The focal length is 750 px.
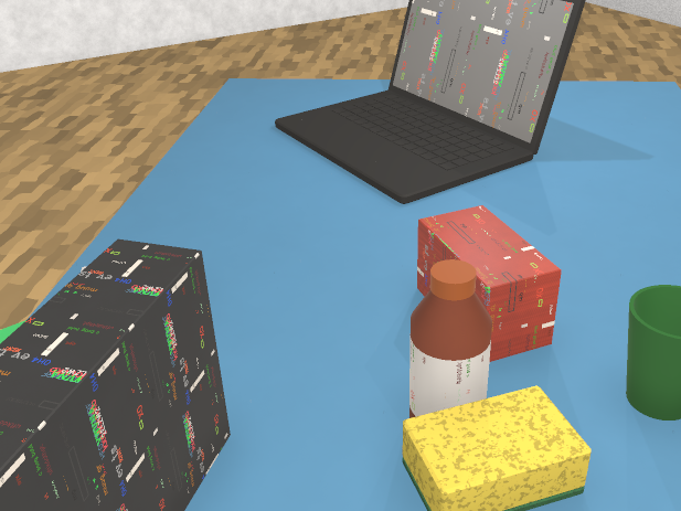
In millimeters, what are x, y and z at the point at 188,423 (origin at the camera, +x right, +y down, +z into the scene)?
(-98, 108, 483)

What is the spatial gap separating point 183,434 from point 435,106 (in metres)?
0.73

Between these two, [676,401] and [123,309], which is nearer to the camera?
[123,309]

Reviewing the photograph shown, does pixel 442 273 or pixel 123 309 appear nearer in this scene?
pixel 123 309

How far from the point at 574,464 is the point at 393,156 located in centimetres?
54.5

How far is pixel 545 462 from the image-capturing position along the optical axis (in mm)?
466

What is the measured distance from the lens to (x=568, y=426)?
49.1 cm

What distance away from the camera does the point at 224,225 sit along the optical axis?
0.83 meters

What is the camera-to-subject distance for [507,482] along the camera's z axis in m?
0.46

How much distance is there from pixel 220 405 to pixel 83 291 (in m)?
0.14

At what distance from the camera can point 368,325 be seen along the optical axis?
26.09 inches

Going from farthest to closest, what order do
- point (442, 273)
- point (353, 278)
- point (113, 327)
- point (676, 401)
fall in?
point (353, 278) → point (676, 401) → point (442, 273) → point (113, 327)

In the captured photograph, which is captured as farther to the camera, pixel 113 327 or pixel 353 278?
pixel 353 278

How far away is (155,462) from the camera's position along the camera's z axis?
17.59 inches

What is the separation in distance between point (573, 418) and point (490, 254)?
0.474 feet

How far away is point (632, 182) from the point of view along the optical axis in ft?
2.90

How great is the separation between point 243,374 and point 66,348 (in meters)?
0.24

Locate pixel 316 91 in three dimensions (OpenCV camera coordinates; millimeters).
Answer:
(-39, -267, 1211)

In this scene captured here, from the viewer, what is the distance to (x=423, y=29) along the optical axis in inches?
43.10

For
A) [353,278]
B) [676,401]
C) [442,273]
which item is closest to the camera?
[442,273]

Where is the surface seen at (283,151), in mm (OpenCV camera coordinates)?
(-77, -139, 1003)

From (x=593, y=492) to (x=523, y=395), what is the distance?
7.6 cm

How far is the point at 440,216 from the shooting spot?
67.1 cm
